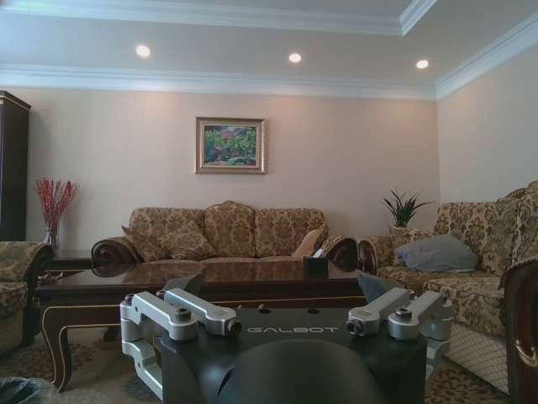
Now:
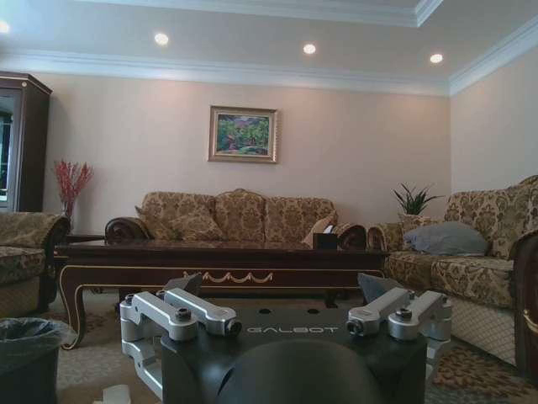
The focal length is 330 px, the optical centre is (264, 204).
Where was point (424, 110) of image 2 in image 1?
[412, 115]
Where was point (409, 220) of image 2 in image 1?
[400, 234]
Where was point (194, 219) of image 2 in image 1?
[183, 235]
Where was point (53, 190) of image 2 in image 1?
[36, 209]
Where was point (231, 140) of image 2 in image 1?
[218, 151]
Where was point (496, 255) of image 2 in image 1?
[486, 270]
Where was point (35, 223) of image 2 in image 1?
[16, 254]
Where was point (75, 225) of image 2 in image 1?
[60, 244]
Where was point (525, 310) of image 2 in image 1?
[517, 341]
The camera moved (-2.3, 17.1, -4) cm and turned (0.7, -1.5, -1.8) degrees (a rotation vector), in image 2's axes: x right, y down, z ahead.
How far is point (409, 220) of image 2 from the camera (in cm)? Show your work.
Match in image 1: (400, 234)
Lens distortion: small
Without the rotation = (400, 234) rotated by (-0.7, 1.5, 1.8) degrees = (409, 243)
Shift in y = 243 - 220 = 23 px
Pixels from centre = 243 - 204 = 39 px
Depth = (focal length · move down - pixels from centre · move ahead) / shift = (330 · 17.1 - 39 · (-4)) / 23 = (5643 - (-156)) / 23 = 5799 / 23 = 252.1 cm
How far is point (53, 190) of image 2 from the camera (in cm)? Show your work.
Match in image 1: (36, 209)
Lens distortion: small
Without the rotation = (36, 209) rotated by (-0.7, 1.5, 1.8) degrees = (48, 206)
Shift in y = 206 - 190 = 16 px
Pixels from centre = 206 - 204 = 2 px
Depth = (focal length · move down - pixels from centre · move ahead) / shift = (330 · 17.1 - 2 · (-4)) / 16 = (5643 - (-8)) / 16 = 5651 / 16 = 353.2 cm
